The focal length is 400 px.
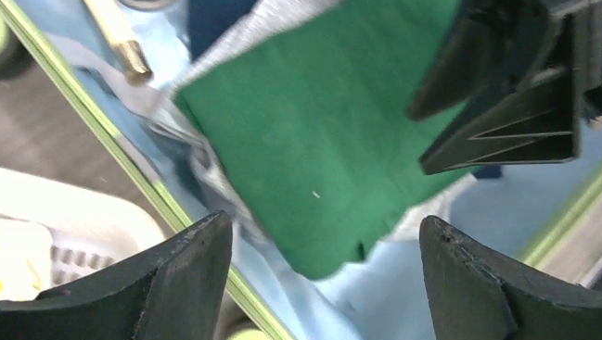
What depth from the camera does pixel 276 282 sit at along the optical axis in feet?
0.894

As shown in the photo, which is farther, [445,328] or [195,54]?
[195,54]

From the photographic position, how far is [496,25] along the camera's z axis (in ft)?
0.658

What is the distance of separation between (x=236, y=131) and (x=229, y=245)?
11.6cm

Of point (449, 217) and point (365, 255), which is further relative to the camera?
point (449, 217)

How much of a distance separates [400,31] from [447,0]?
5.2 cm

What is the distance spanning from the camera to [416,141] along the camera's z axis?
11.61 inches

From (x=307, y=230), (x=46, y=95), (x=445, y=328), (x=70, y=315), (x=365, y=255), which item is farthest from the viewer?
(x=46, y=95)

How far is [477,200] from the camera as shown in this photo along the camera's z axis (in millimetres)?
356

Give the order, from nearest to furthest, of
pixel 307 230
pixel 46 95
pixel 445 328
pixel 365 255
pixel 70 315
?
pixel 70 315 → pixel 445 328 → pixel 307 230 → pixel 365 255 → pixel 46 95

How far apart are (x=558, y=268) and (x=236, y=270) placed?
1.191 ft

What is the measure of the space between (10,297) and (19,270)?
0.017m

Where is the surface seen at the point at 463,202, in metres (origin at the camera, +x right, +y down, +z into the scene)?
(0.149, 0.030, 0.357)

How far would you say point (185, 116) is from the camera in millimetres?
261

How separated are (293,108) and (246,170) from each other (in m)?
0.053

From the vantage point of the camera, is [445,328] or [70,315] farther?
[445,328]

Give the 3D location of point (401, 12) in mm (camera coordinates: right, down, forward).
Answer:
(77, -120, 301)

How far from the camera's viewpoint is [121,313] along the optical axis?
0.072 m

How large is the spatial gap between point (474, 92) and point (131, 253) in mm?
224

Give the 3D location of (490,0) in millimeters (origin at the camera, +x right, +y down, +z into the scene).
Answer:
(94, -84, 191)

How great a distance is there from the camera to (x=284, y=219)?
250 millimetres

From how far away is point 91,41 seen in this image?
30.3 cm

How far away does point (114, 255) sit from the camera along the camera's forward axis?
0.314 metres
